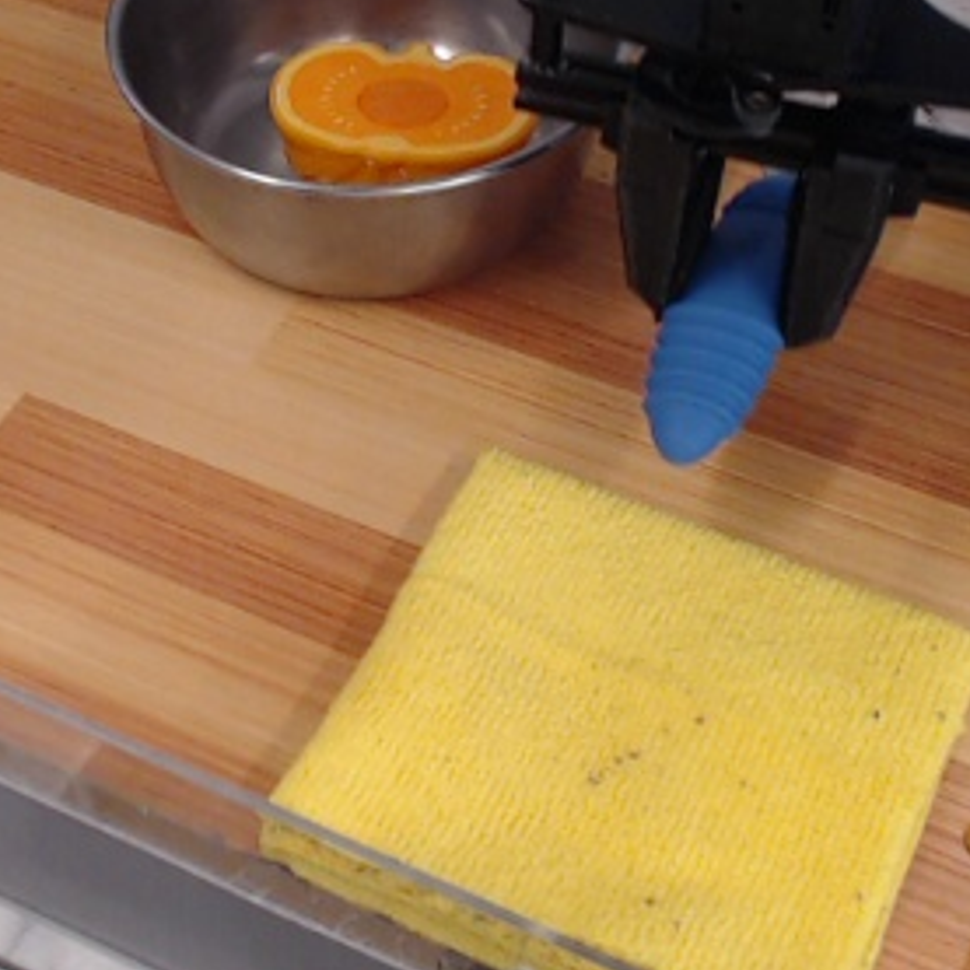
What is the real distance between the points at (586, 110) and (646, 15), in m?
0.026
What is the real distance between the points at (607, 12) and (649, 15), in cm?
0.8
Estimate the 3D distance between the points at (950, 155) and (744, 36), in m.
0.047
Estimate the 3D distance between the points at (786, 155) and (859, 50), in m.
0.033
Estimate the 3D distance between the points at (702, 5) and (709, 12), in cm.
1.6
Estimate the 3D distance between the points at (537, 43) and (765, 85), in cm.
4.9
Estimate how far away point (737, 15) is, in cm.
38.3
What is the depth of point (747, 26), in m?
0.383
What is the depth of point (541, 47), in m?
0.415
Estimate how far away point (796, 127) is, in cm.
40.3
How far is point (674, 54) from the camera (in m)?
0.395
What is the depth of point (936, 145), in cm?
39.8
